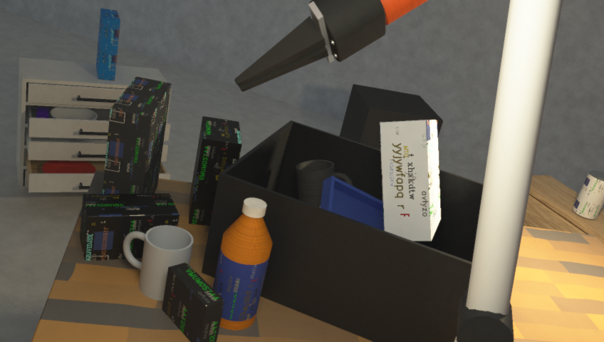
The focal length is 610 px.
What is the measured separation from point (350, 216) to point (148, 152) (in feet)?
1.095

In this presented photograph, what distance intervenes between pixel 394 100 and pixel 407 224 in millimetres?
1802

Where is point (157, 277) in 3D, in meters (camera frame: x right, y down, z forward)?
(-0.198, 0.146, 0.835)

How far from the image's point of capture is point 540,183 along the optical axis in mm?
1829

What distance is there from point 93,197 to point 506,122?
24.51 inches

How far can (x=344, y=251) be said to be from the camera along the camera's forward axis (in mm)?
838

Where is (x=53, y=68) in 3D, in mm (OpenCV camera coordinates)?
(-907, -373, 2226)

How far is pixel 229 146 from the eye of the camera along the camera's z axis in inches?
39.28

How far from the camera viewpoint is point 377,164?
1.096 meters

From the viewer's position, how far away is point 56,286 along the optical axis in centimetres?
83.0

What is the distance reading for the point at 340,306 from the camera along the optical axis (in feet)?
2.852

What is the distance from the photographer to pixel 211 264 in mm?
920

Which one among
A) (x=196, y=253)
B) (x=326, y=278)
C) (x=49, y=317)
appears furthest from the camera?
(x=196, y=253)

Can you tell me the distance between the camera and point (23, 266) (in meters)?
1.861

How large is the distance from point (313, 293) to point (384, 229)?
14.0 cm

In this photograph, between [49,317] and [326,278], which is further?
[326,278]

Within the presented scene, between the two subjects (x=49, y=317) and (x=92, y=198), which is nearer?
(x=49, y=317)

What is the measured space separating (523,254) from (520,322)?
25.1 cm

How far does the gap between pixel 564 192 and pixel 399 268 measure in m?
1.175

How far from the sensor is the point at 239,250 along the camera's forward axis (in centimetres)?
77.8

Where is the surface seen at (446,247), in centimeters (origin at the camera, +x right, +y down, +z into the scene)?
(26.2, 13.9, 110.5)

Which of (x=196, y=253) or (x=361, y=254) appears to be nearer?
(x=361, y=254)

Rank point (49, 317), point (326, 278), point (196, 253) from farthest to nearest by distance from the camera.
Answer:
point (196, 253)
point (326, 278)
point (49, 317)
